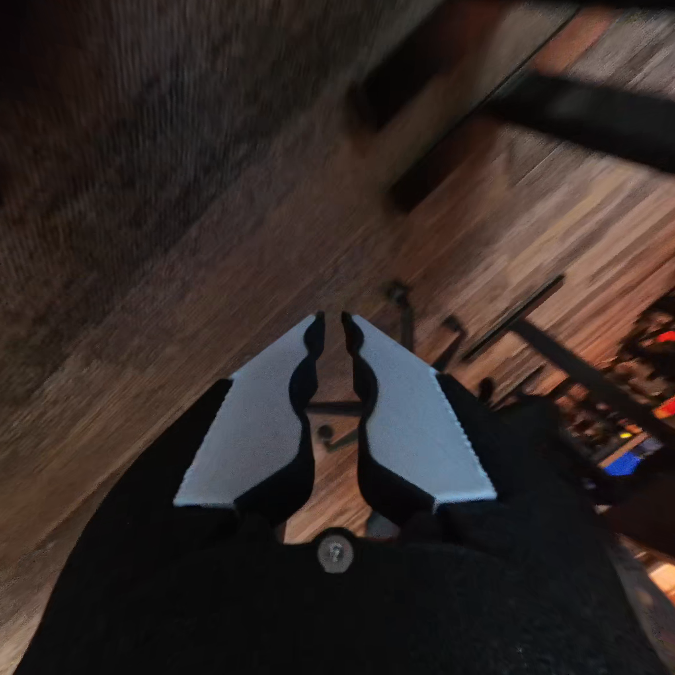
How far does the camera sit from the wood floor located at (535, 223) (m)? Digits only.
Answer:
1.020
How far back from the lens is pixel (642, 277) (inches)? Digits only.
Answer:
87.5
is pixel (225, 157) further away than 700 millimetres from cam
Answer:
No
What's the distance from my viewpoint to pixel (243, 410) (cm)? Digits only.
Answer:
8.3
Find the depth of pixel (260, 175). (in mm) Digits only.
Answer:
500
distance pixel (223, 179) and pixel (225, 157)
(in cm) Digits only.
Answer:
2.9
